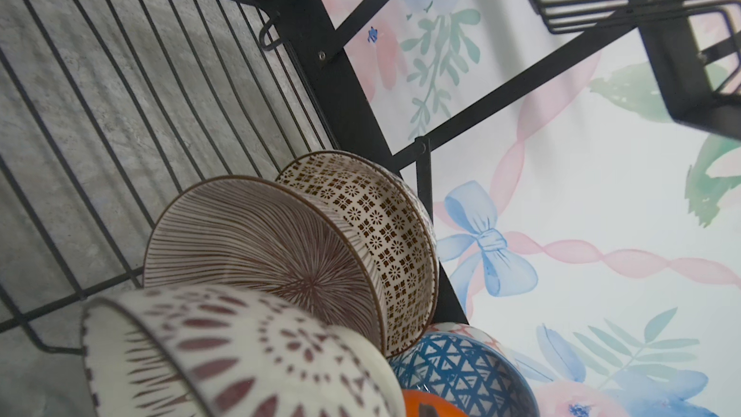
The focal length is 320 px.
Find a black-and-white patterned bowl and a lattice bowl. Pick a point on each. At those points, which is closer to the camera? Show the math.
Black-and-white patterned bowl: pixel (237, 390), depth: about 4.8 cm
Lattice bowl: pixel (390, 232), depth: about 16.3 cm
Compare the depths: 4.8 < 16.3
Closer: black-and-white patterned bowl
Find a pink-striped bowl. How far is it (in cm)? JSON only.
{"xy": [267, 252], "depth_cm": 16.7}
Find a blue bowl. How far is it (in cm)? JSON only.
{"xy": [470, 376], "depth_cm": 26.9}
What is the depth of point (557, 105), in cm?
28.8
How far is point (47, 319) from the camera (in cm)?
13.1
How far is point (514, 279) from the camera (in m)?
0.38
